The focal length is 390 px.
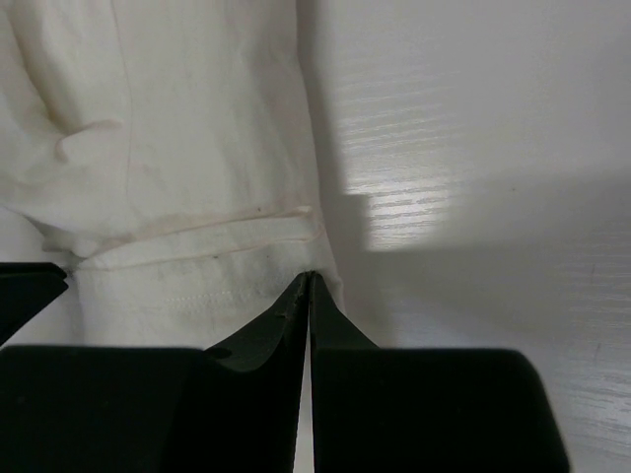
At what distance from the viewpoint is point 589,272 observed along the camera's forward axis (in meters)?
0.123

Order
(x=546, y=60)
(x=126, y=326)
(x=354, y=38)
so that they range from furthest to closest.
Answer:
(x=126, y=326)
(x=354, y=38)
(x=546, y=60)

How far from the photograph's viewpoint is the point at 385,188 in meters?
0.150

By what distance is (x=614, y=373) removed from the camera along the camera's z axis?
0.124 meters

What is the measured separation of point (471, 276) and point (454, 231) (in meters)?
0.018

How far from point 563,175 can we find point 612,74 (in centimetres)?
3.2

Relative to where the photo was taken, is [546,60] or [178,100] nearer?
[546,60]

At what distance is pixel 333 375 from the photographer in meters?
0.033

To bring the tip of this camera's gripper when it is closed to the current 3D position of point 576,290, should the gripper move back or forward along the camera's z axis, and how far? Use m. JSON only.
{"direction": "back", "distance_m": 0.024}

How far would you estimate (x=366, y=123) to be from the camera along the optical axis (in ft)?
0.491

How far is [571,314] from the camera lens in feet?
0.417

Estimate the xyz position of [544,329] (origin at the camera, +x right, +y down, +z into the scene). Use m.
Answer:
(0.076, 0.033, 0.131)

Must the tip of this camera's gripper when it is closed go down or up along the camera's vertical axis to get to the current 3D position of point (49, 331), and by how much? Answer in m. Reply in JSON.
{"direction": "down", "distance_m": 0.049}

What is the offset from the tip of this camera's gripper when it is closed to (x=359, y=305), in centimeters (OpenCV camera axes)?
(2.0, 1.1, 1.3)

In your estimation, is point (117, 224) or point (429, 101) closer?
point (429, 101)

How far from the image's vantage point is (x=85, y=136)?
18.7cm

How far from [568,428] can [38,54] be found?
0.929 feet

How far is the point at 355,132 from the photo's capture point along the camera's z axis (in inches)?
5.99

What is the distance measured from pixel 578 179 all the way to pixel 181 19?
154 mm

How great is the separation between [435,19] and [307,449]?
0.449 ft

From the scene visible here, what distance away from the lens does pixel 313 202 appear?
0.152 metres

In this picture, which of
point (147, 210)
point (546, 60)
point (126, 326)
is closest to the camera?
point (546, 60)

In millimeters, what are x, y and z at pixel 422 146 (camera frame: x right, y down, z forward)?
(36, -32, 141)

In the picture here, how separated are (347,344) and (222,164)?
9.7 centimetres

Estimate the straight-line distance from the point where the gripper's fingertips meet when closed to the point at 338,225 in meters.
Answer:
0.028

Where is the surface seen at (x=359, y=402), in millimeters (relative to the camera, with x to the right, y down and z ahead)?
(3, 14, 31)

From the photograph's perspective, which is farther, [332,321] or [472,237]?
[472,237]
